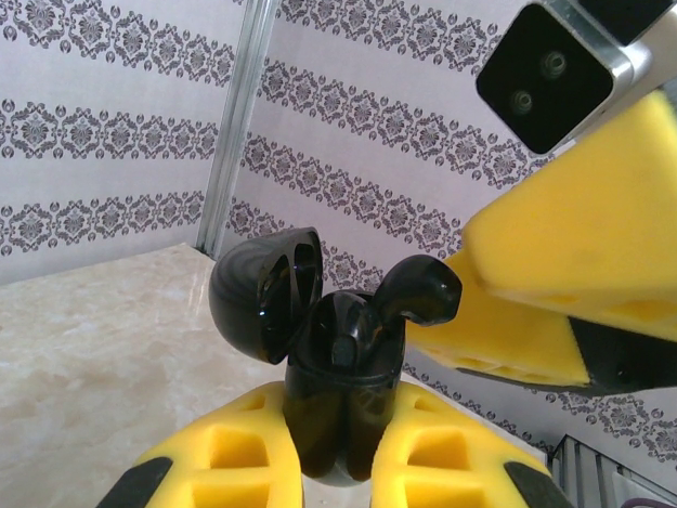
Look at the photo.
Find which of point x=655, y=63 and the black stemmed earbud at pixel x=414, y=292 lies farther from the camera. Point x=655, y=63
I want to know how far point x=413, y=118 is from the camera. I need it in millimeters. About 662mm
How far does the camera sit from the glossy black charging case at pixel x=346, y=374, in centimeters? About 8.3cm
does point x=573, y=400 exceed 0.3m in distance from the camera Yes
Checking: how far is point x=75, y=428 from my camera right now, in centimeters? About 40.0cm
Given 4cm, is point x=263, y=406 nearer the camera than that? No
